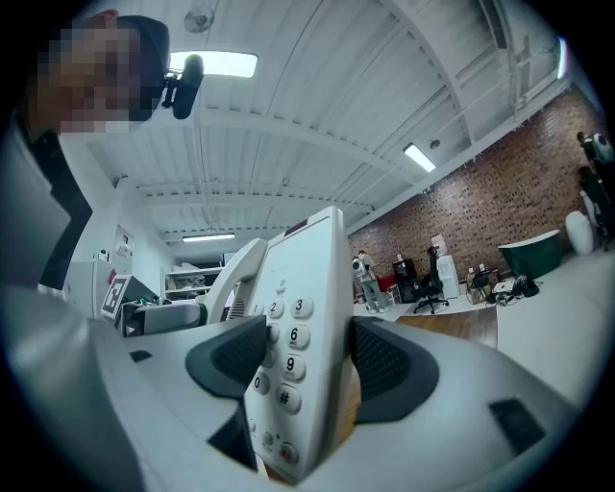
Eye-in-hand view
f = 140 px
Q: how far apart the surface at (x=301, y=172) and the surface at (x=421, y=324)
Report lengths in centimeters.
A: Approximately 235.6 centimeters
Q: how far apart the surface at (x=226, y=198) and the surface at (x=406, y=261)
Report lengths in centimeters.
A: Approximately 388.3 centimeters
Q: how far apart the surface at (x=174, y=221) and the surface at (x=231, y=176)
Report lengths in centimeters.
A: Approximately 190.4 centimeters
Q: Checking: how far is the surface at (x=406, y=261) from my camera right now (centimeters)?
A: Approximately 292.4 centimeters
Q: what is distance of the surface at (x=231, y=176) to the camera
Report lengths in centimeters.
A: Approximately 189.6 centimeters
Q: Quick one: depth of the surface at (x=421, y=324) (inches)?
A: Approximately 22.4 inches
